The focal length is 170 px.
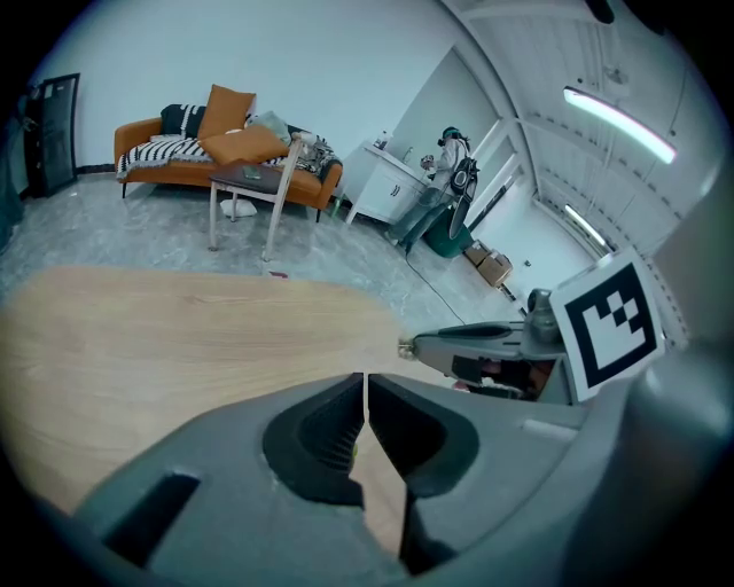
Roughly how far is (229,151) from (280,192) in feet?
1.873

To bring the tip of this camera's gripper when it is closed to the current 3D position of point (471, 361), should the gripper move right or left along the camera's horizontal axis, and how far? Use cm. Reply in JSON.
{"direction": "right", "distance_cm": 7.5}

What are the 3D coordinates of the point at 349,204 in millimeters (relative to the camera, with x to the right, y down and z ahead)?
(-216, -1057, 2097)

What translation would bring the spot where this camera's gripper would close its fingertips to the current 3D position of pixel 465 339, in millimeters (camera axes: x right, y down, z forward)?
(78, -7, 26)

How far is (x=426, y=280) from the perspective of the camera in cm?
180.6

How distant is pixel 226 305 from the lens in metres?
0.241

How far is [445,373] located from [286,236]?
1285 mm

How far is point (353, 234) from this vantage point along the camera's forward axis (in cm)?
169.0

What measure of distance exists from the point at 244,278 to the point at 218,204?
129.5 cm

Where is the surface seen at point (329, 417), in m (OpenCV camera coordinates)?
(-0.017, 0.060, 0.068)

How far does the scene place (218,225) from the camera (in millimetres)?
895

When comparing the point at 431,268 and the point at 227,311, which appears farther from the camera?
the point at 431,268

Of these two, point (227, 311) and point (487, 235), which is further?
point (487, 235)

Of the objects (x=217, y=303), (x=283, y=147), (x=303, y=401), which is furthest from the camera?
(x=283, y=147)

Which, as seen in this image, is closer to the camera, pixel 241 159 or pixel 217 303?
pixel 217 303

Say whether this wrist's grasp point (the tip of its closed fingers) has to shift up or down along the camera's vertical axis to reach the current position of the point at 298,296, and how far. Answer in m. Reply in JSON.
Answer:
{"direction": "up", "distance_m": 0.035}

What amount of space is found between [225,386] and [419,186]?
7.040 feet

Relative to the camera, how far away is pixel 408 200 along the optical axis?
184.2cm

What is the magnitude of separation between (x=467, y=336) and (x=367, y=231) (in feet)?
6.278

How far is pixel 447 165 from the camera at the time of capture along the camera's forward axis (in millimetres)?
1432

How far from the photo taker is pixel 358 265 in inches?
53.40

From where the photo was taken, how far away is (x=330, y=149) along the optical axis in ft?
4.501

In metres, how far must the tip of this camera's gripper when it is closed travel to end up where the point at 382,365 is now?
0.229

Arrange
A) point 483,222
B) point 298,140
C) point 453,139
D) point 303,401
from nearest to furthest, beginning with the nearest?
point 303,401 → point 298,140 → point 453,139 → point 483,222

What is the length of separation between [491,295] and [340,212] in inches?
126.25

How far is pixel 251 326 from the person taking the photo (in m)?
0.244

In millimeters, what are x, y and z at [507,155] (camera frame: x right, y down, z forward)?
(2804, -2618, 2354)
